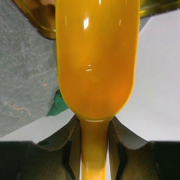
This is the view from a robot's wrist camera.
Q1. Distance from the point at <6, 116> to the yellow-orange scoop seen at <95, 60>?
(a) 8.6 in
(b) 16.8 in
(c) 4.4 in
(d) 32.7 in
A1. b

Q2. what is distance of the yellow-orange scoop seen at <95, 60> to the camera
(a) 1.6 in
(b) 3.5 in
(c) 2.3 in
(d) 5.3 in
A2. b

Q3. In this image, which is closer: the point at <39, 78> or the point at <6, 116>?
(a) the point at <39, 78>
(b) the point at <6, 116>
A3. a

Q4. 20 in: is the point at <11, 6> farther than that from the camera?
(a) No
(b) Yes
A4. a

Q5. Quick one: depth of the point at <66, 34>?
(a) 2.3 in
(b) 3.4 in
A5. b

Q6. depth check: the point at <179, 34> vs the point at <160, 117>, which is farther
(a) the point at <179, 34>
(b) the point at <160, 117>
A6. b

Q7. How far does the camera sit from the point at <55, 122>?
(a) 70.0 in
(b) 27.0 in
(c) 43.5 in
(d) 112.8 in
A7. b

